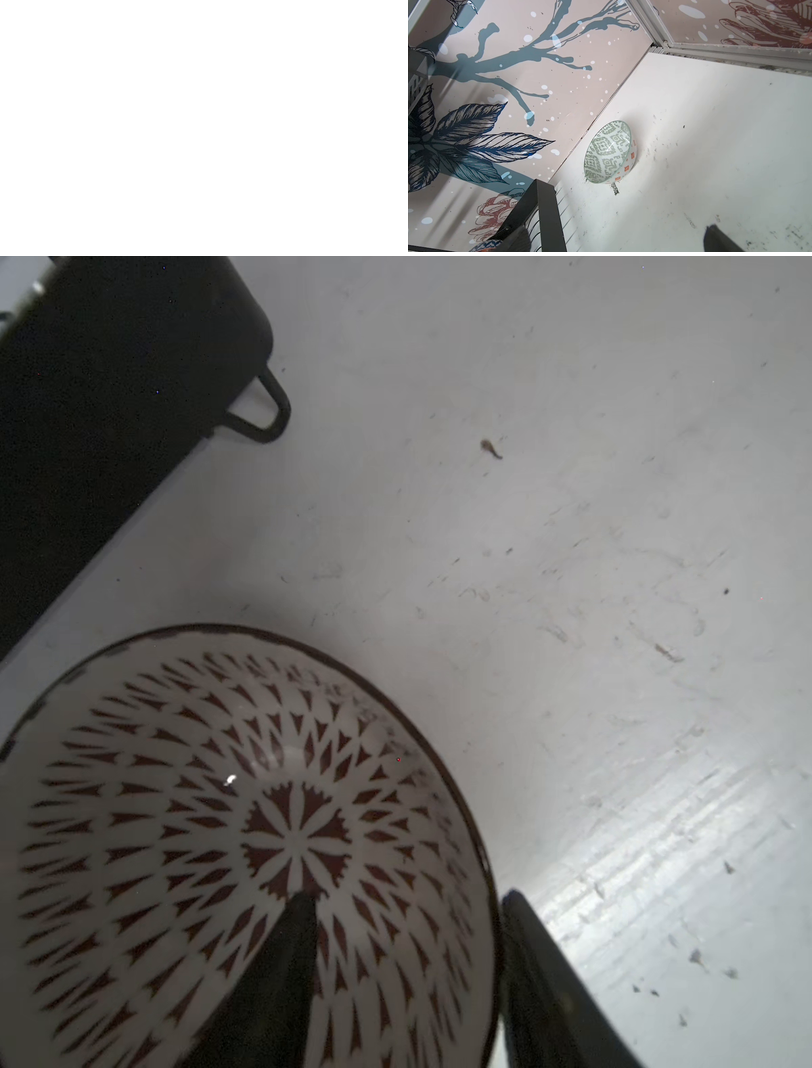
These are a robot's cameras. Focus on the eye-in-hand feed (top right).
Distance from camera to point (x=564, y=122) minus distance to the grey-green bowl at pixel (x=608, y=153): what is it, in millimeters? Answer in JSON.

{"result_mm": 177}

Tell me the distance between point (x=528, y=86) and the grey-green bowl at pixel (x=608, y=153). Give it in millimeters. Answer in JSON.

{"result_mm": 286}

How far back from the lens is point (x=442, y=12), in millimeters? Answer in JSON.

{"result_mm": 382}

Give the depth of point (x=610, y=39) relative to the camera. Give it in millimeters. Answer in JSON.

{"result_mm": 508}

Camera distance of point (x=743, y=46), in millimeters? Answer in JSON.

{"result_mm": 345}

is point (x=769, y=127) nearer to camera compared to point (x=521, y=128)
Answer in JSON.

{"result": true}

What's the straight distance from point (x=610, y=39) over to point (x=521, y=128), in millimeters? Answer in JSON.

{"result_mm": 347}

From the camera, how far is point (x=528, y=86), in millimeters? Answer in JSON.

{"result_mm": 487}

